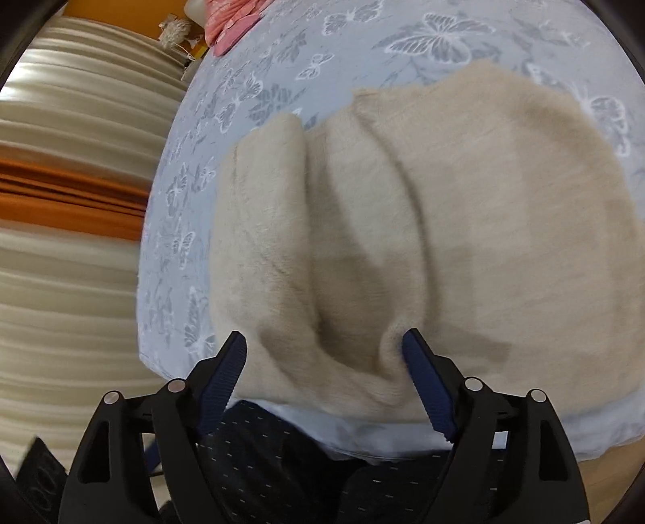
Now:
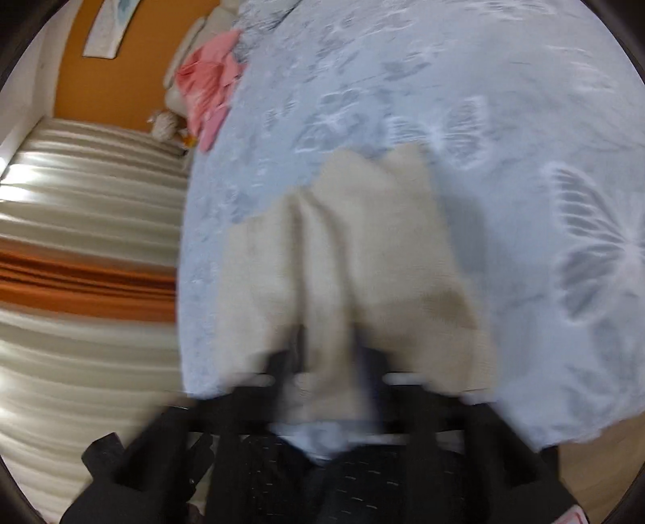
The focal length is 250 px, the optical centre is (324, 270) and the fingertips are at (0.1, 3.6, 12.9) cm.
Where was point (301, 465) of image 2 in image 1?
[319, 465]
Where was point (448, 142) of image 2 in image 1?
[599, 121]
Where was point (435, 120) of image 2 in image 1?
[585, 96]
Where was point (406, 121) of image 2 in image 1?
[552, 77]
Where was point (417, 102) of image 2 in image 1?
[564, 67]
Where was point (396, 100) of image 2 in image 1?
[537, 55]
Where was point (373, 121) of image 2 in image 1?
[508, 57]
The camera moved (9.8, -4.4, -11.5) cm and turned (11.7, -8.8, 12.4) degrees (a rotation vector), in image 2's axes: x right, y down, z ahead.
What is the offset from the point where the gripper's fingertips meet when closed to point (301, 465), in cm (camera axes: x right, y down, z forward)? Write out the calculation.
Same point in image 1: (319, 465)
Lens distortion: too large to triangulate
Depth: about 26.2 cm
Right of the camera: about -3.1 cm
Down from the camera: about 26.4 cm
From the fingertips = (right, down, depth) - fingertips = (-3.1, 26.4, 26.2) - (0.1, 3.6, 12.9) = (-3.2, 22.8, 13.3) cm
Between the fingers? no
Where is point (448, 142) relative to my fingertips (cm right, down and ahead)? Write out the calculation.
Same point in image 1: (599, 121)
Lens distortion: too large to triangulate
Depth: about 18.1 cm
Right of the camera: about 11.1 cm
Down from the camera: about -11.4 cm
From the fingertips = (right, down, depth) - fingertips = (11.1, -11.4, 18.1) - (0.1, 3.6, 12.9) = (11.0, -15.0, 5.2) cm
Between the fingers? no
